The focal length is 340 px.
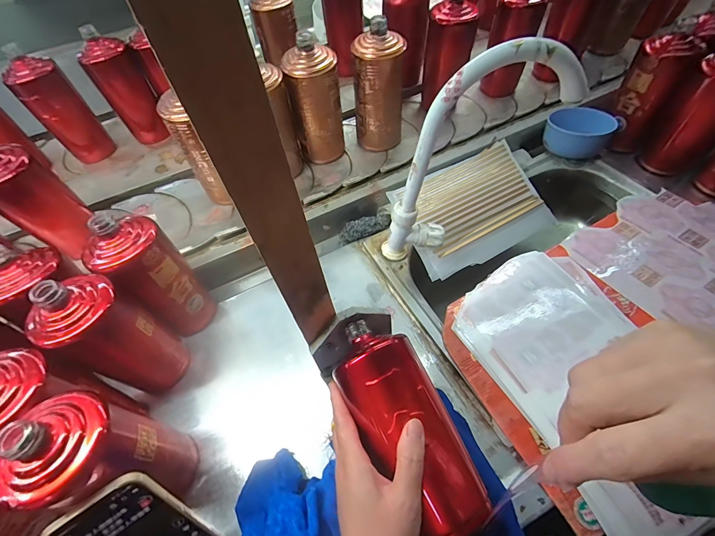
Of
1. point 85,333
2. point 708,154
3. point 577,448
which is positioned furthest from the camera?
point 708,154

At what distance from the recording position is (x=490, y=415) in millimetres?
393

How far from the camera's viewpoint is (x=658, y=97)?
1.642 feet

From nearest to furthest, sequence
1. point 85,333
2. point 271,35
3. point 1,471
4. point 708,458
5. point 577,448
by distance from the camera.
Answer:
point 708,458 < point 577,448 < point 1,471 < point 85,333 < point 271,35

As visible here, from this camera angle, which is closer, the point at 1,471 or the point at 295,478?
the point at 1,471

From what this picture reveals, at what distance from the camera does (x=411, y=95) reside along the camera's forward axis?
70.5cm

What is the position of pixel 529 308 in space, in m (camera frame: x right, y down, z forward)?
(0.233, 0.055, 0.457)

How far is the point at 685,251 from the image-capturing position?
18.64 inches

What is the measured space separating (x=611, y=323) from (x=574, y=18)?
51.8 cm

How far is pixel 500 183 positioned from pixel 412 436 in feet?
1.653

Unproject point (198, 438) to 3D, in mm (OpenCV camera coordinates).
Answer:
(-194, 209, 414)

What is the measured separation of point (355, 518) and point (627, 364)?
220 millimetres

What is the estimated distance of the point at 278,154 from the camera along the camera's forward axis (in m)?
0.195

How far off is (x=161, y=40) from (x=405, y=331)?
16.22 inches

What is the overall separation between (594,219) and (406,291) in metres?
0.409

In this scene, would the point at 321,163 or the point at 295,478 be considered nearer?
the point at 295,478

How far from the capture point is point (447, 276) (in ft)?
1.842

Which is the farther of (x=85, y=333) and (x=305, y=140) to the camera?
(x=305, y=140)

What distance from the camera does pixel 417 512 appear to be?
0.256m

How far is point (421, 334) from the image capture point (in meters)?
0.468

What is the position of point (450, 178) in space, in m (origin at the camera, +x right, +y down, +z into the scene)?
(0.165, -0.159, 0.602)

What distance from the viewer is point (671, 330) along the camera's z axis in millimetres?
168

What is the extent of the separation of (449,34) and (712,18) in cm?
34.0
